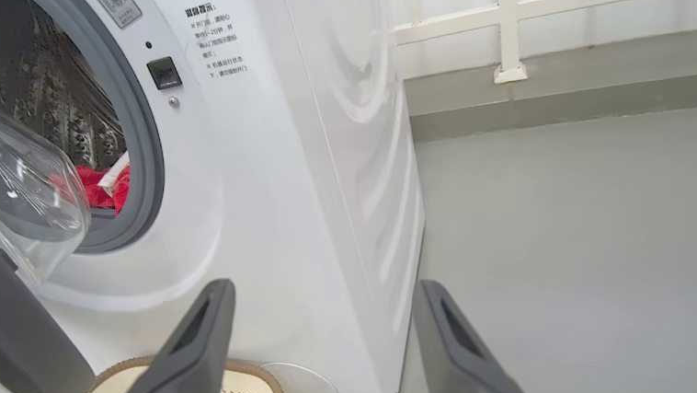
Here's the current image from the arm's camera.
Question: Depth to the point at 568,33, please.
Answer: I'd estimate 112.9cm.

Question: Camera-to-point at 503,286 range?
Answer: It's 69.9cm away.

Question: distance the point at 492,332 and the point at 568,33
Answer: The distance is about 82.2cm.

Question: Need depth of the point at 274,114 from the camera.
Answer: About 31.8cm from the camera.

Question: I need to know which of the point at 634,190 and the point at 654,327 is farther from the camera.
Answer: Farther: the point at 634,190

